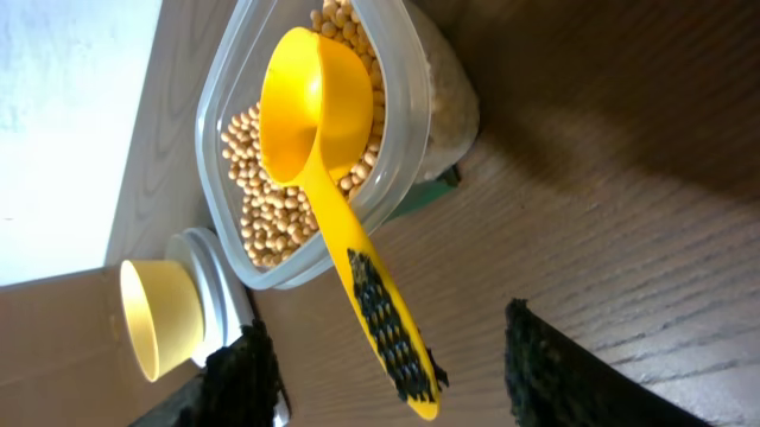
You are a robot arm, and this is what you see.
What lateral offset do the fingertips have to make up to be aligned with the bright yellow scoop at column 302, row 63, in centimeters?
left: 3.3

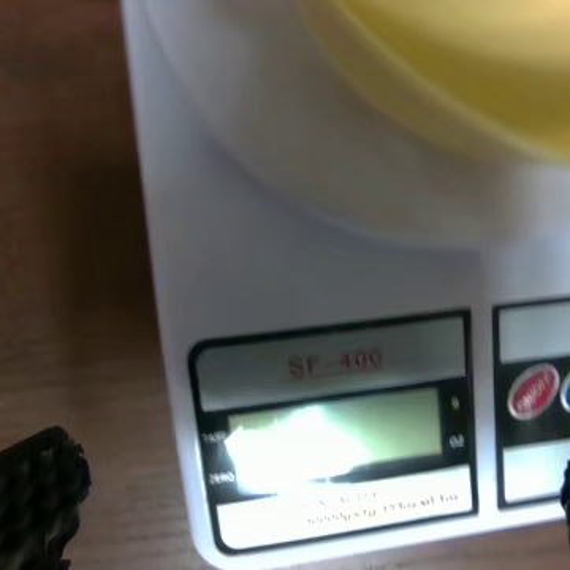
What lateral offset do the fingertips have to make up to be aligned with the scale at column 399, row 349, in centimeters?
right: 1.7

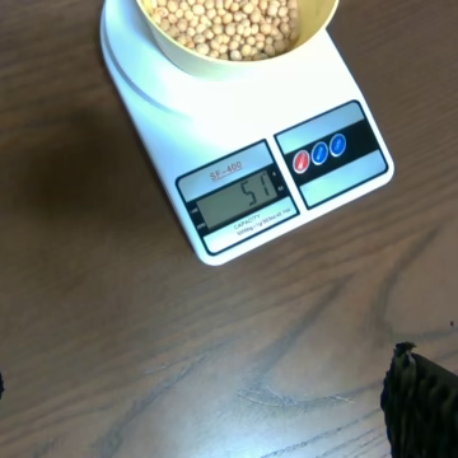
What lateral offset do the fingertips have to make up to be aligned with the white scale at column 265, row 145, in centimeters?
right: 4.5

